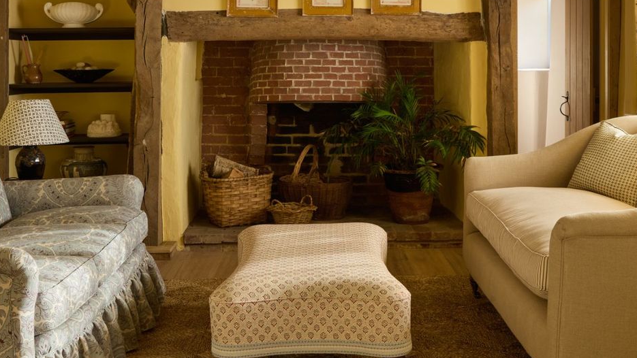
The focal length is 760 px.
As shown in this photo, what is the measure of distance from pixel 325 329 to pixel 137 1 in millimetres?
2794

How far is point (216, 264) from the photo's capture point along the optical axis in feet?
14.8

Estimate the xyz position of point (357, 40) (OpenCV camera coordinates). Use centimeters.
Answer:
(27, -97, 529)

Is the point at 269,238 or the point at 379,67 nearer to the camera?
the point at 269,238

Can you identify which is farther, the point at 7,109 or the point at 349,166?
the point at 349,166

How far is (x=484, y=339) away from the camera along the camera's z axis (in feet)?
10.6

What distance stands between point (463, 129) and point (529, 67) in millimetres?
3078

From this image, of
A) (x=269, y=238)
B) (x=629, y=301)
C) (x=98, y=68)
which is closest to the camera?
(x=629, y=301)

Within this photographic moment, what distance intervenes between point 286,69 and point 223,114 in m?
0.75

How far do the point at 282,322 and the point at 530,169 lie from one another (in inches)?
71.3

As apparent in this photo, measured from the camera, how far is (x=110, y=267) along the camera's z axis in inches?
117

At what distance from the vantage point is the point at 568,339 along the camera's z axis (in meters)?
2.35

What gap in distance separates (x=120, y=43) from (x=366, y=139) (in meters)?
1.80

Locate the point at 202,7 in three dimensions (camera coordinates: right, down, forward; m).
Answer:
(-0.72, -1.07, 4.72)

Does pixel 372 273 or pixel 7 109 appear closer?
pixel 372 273

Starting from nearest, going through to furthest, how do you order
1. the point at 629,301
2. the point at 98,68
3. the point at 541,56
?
1. the point at 629,301
2. the point at 98,68
3. the point at 541,56

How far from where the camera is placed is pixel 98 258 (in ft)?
9.36

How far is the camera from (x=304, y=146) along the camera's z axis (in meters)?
5.89

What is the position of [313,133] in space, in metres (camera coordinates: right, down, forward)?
(-0.04, -0.35, 5.86)

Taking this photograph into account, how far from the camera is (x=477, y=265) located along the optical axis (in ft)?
11.5

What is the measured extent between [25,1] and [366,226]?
3044 millimetres

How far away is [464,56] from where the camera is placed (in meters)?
5.02

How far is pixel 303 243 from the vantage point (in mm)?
3139
